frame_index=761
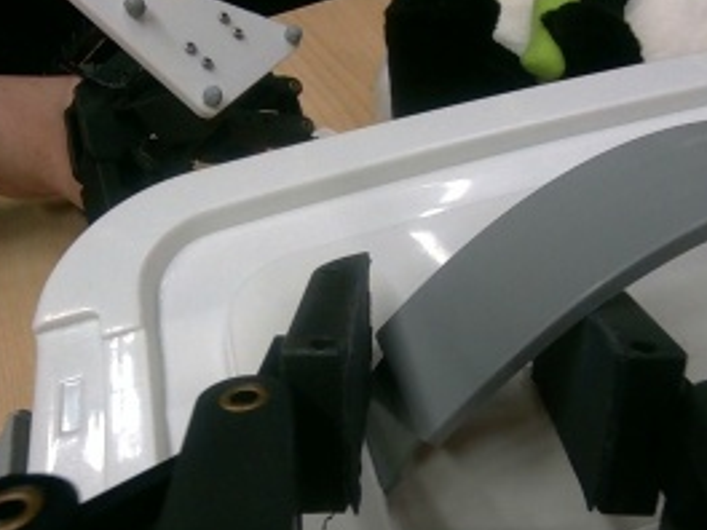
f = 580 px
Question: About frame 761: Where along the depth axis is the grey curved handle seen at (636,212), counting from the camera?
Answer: 7.8 cm

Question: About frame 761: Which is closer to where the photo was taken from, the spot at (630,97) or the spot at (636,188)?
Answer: the spot at (636,188)

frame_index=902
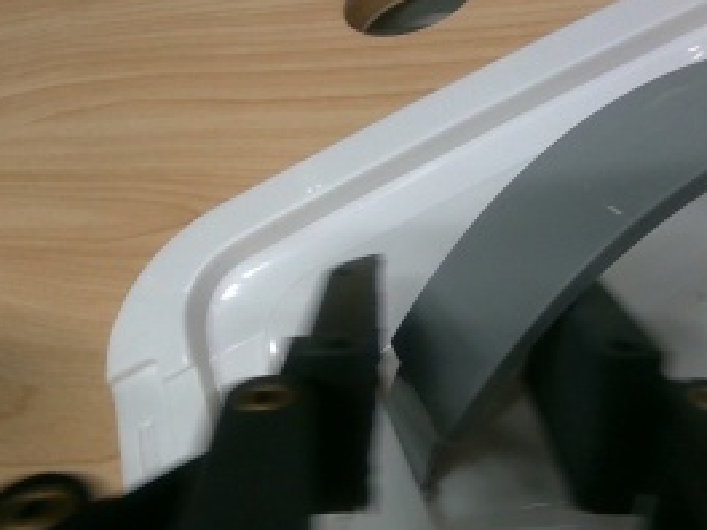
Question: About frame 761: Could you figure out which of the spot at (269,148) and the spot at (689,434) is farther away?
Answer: the spot at (269,148)

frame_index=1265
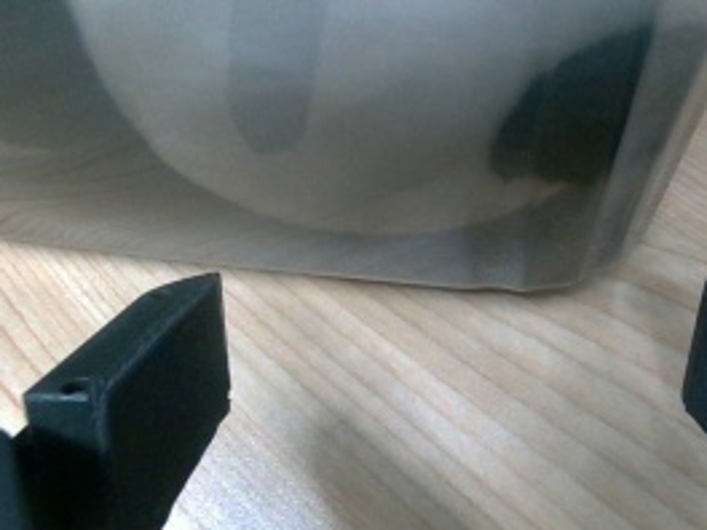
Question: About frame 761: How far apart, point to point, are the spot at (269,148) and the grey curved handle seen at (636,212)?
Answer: 21.8 cm

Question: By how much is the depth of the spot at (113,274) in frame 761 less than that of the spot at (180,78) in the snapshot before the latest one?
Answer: 9.1 cm

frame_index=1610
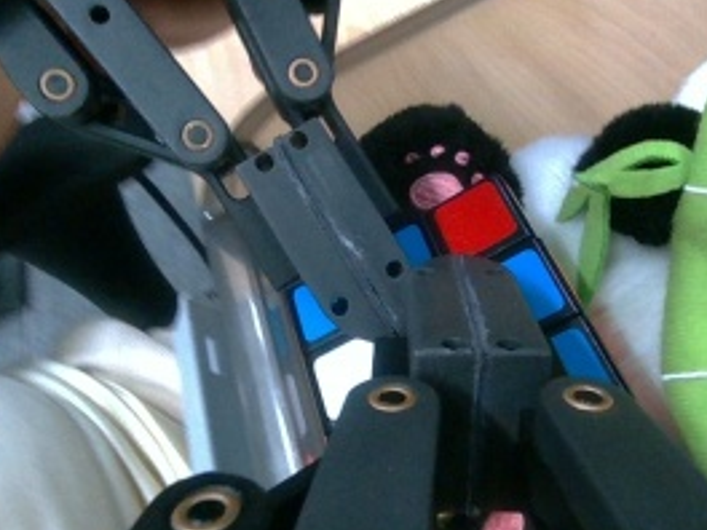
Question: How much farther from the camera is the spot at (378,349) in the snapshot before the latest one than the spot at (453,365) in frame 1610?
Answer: 4.9 cm

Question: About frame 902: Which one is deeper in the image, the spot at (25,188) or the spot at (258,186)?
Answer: the spot at (25,188)

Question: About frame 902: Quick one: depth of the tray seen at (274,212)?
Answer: 15.2 cm

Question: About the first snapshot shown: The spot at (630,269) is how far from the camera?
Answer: 7.4 cm

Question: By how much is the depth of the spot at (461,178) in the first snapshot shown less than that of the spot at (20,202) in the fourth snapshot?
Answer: 24.2 cm

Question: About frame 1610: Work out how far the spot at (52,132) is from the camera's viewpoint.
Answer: 42.5 cm

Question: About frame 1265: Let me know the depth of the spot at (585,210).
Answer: 8.2 cm

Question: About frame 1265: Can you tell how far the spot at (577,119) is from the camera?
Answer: 7.2 cm

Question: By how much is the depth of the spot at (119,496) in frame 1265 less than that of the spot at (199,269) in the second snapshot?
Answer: 8.3 cm

